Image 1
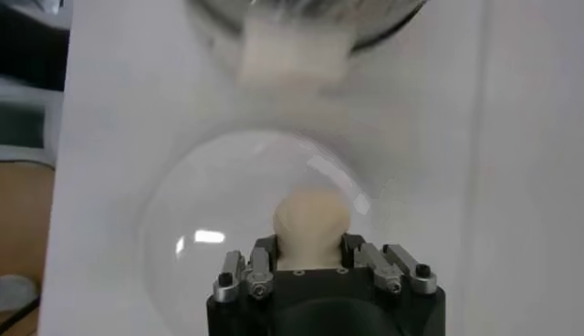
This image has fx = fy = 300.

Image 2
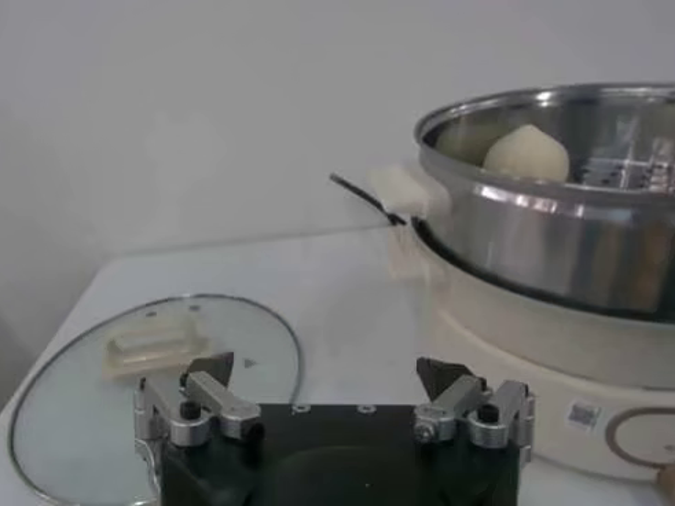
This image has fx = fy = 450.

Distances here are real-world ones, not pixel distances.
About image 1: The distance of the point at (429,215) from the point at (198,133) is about 0.374 m.
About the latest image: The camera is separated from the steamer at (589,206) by 0.240 m.
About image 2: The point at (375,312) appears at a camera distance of 0.499 m.
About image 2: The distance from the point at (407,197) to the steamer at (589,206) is 0.108 m.
